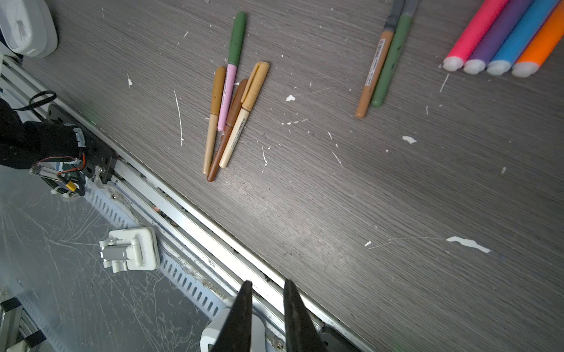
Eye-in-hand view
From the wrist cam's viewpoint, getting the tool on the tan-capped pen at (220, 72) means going up.
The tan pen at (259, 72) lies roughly 226 mm from the fingertips.
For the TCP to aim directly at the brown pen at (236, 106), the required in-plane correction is 41 mm to the left and 50 mm up.
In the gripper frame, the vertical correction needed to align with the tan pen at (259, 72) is 87 mm up.
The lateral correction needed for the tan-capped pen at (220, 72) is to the left.
